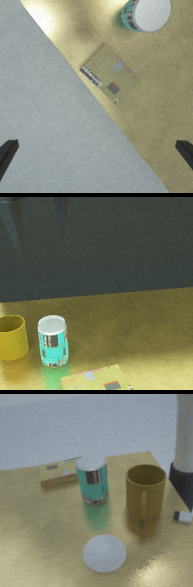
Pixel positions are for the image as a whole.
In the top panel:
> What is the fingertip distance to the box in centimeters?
about 35cm
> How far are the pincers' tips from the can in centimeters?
about 29cm
